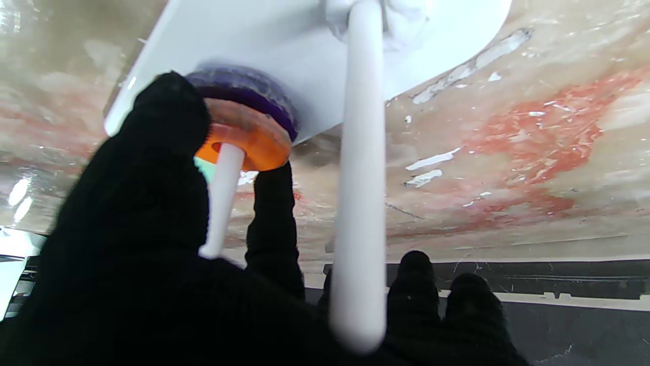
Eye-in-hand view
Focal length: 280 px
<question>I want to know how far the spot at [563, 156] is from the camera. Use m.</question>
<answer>0.189 m</answer>
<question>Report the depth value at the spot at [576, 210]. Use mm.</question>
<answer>290 mm</answer>
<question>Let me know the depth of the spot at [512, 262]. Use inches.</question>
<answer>17.6 in</answer>
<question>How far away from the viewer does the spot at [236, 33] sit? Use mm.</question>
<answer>107 mm</answer>
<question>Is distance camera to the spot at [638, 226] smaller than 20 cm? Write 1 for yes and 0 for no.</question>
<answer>0</answer>
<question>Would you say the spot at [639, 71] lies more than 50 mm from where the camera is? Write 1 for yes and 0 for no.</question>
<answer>1</answer>
